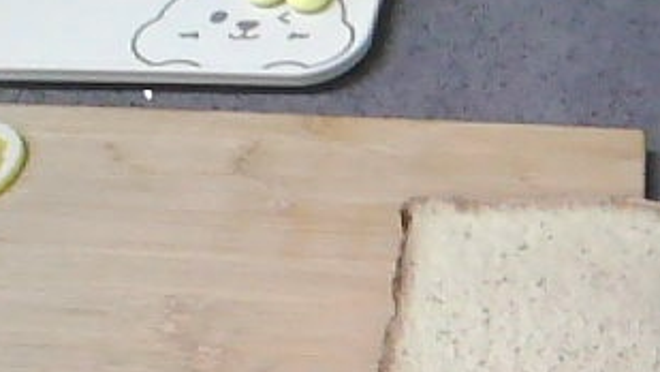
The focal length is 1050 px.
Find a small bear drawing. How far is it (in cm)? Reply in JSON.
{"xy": [206, 26], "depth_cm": 55.2}
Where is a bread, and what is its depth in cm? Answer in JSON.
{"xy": [577, 330], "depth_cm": 37.1}
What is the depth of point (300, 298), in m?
0.409
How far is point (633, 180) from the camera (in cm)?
44.2
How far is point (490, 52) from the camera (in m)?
0.533
